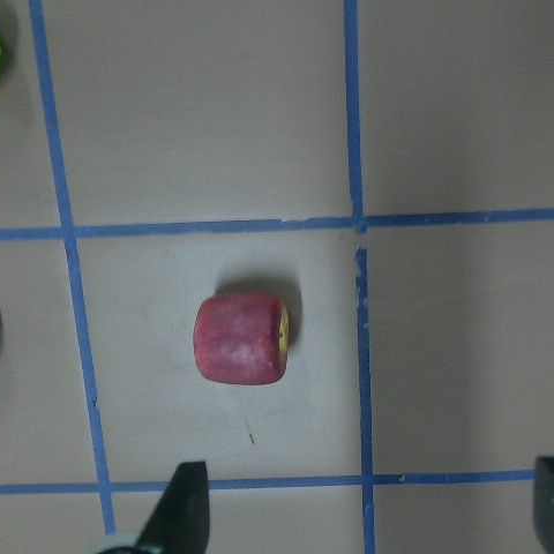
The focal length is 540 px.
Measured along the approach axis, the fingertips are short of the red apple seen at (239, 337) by 23.7 cm.
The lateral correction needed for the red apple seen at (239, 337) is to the left.
